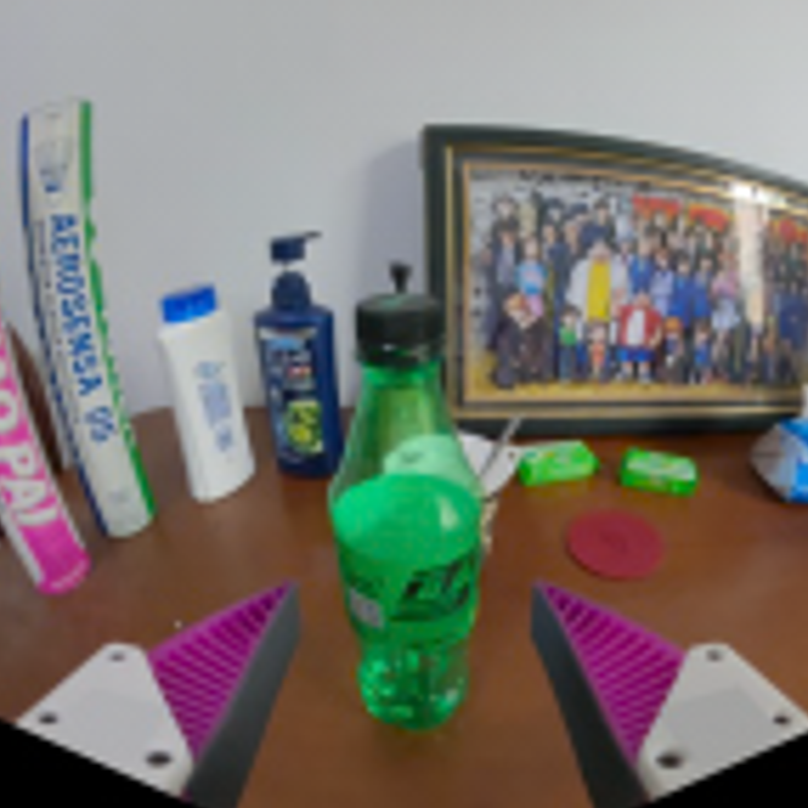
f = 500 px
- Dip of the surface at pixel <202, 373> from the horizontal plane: 89°
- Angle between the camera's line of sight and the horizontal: 26°
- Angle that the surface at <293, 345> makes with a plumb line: 6°
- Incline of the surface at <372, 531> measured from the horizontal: 70°
